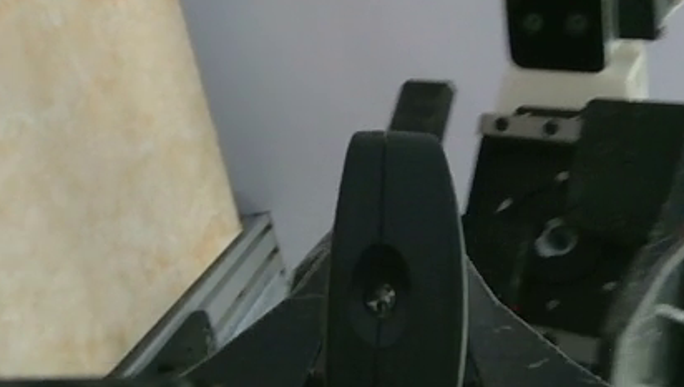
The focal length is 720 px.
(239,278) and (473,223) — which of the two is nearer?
(473,223)

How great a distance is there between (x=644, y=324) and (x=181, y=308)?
498 millimetres

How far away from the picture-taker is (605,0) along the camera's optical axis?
0.261 meters

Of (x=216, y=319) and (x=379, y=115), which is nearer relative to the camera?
(x=216, y=319)

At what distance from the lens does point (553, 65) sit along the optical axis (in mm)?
284

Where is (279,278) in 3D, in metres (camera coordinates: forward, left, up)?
(0.847, 0.070, -0.097)

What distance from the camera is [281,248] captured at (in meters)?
0.859

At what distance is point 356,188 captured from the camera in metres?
0.081

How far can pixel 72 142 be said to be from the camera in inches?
20.15

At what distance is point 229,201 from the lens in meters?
0.757

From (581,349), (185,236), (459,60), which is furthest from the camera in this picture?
(459,60)

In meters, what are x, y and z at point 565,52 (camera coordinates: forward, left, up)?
(0.279, -0.089, 0.056)

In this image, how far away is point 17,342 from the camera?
0.434 meters

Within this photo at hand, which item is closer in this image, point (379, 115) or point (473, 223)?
point (473, 223)

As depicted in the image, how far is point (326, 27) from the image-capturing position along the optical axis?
752 mm

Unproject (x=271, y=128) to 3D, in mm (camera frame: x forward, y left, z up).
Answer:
(803, 77, 73)

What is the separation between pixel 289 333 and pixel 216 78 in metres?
0.726

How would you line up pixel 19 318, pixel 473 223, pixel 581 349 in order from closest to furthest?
1. pixel 581 349
2. pixel 473 223
3. pixel 19 318

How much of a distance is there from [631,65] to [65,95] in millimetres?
387

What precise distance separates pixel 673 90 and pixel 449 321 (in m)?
0.721

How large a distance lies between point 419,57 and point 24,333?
0.462 metres

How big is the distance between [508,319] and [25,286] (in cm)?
41.2

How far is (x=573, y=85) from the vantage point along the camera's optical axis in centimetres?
28.1
